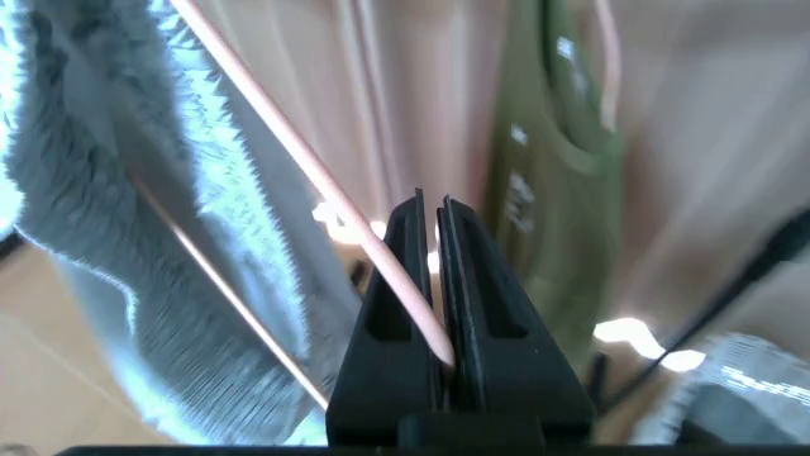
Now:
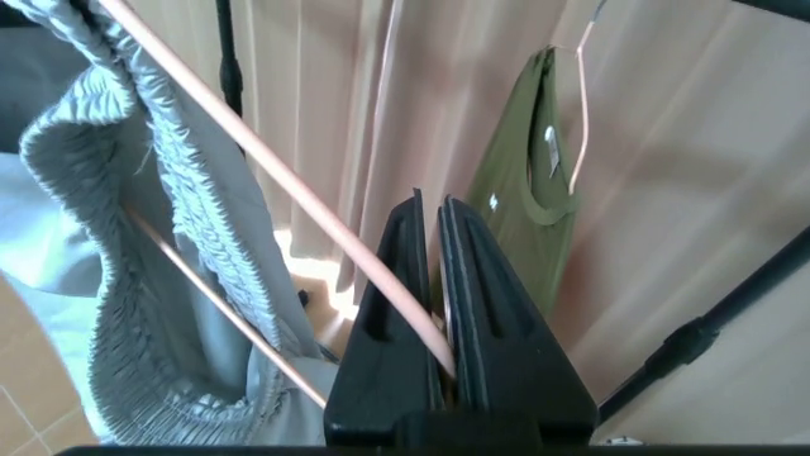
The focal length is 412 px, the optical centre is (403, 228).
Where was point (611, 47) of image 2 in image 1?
out of view
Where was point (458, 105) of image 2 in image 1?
[456, 35]
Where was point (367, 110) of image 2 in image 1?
[361, 70]
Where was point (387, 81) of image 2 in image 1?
[372, 32]
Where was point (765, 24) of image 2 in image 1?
out of view
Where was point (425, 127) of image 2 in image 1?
[427, 69]
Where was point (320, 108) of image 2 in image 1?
[313, 82]
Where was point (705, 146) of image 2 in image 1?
out of view
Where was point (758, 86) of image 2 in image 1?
out of view
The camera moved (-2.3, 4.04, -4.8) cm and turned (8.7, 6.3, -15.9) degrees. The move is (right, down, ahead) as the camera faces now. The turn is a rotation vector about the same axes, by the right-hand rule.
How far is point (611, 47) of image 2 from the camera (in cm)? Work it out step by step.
In image 1: out of view, so can't triangulate
Depth ~ 56.4 cm
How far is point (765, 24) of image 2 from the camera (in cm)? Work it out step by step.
In image 1: out of view, so can't triangulate
Depth ~ 47.6 cm
